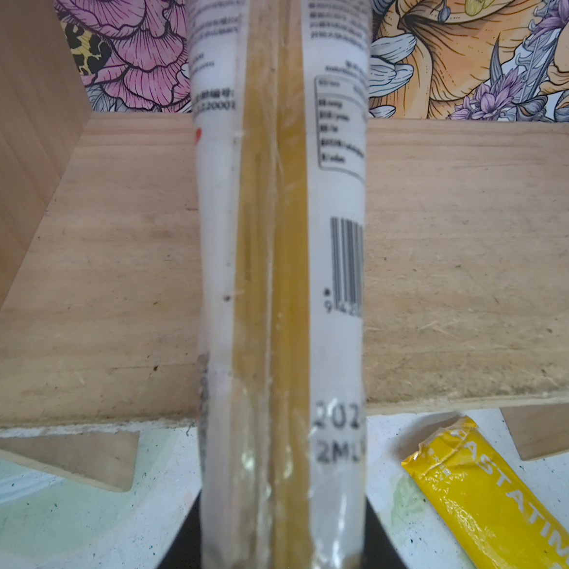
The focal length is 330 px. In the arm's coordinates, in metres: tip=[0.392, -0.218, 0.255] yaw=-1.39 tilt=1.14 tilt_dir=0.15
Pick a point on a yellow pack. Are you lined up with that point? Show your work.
Yellow pack: at (517, 544)
Spot straight below the gripper: (274, 484)
Offset right in the image: about 0.203 m
Offset up in the image: about -0.013 m
Image right, in the arm's axes = (cos(yaw), sin(yaw)) = (cos(-1.39), sin(-1.39)) = (0.180, -0.984)
Image up, in the arm's axes = (-sin(yaw), cos(yaw)) = (0.984, 0.180)
Move = offset right * image right + offset up * image up = 0.203 * (0.180, -0.984) + (-0.013) * (0.984, 0.180) = (0.024, -0.202) m
Target = tip + move = (0.392, -0.218) + (0.024, -0.202) = (0.416, -0.420) m
Distance to move = sqrt(0.024^2 + (-0.202)^2) = 0.203 m
Lined up (within 0.02 m)? 0.203 >= 0.02, so no
